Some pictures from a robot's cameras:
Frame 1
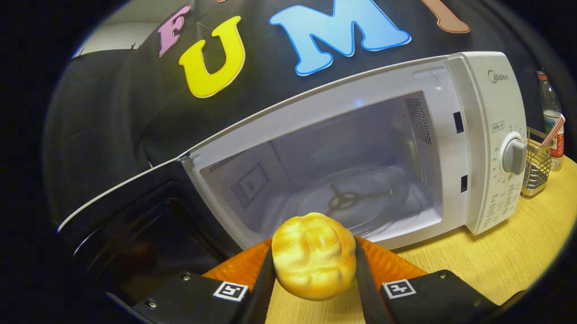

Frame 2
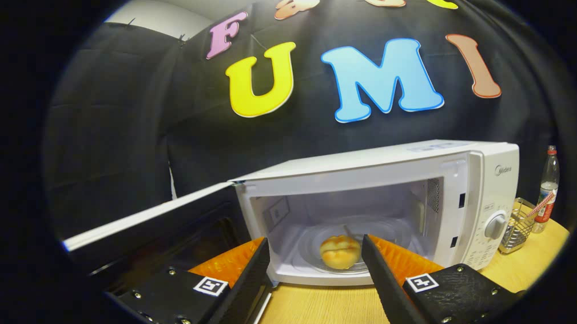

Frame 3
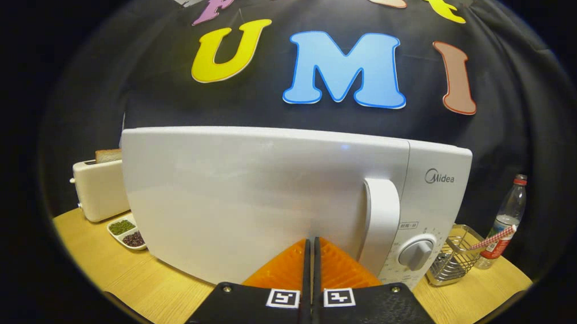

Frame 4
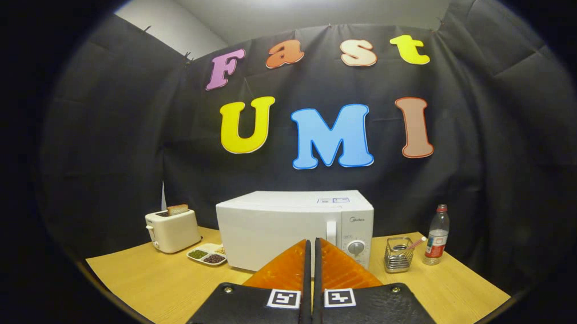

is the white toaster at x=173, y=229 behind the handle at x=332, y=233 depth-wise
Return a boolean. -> True
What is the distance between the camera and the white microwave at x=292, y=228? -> 40.1 centimetres.
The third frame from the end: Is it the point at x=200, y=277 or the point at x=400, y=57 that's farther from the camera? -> The point at x=400, y=57.
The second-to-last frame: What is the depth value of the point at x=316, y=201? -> 12.4 centimetres.
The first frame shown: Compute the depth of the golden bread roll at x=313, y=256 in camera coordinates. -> 9.9 centimetres.
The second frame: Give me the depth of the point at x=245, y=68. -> 64.2 centimetres.
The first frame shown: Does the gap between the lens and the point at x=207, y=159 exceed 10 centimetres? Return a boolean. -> True
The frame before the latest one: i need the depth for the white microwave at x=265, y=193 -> 13.1 centimetres.
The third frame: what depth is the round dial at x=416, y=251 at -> 10.9 centimetres.
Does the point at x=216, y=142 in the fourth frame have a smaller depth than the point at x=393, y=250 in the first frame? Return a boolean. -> False
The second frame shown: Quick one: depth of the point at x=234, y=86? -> 66.1 centimetres.
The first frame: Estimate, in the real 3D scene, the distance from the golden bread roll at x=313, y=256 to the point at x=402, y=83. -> 16.0 centimetres.
